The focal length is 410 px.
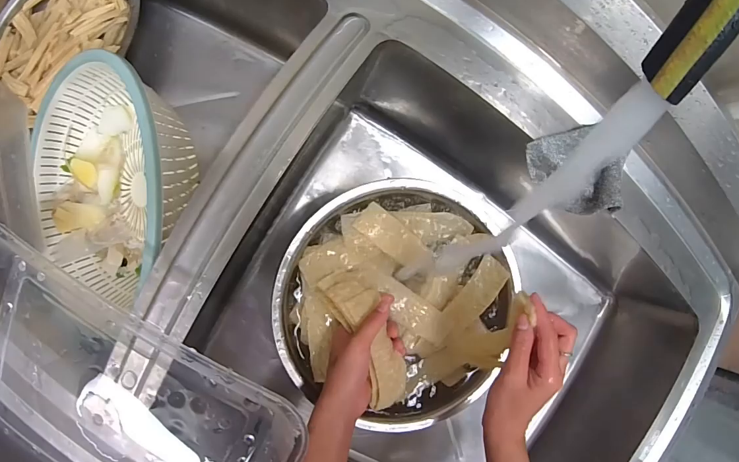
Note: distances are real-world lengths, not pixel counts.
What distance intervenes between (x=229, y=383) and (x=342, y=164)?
315 millimetres

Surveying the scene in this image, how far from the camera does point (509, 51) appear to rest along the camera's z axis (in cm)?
33.0

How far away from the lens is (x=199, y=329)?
0.452 metres

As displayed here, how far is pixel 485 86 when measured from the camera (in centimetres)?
32.6

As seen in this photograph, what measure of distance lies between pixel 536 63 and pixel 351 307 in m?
0.299

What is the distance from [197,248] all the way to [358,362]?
180mm

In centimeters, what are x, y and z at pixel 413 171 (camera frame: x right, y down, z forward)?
(5.5, -7.5, 50.2)

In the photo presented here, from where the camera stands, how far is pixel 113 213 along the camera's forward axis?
429 millimetres

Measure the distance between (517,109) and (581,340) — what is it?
1.461 feet

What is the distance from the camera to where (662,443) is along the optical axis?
0.362 metres

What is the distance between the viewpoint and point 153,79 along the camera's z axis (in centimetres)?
47.8

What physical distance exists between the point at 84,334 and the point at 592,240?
2.114 ft

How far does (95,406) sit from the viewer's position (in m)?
0.260

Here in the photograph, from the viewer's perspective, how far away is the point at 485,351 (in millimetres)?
455

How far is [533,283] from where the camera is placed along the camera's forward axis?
0.551 metres

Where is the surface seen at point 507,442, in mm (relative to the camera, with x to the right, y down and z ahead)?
(121, 180, 301)

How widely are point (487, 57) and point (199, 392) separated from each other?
1.220 feet

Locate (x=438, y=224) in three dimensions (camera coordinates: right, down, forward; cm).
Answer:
(7.6, -0.8, 44.7)
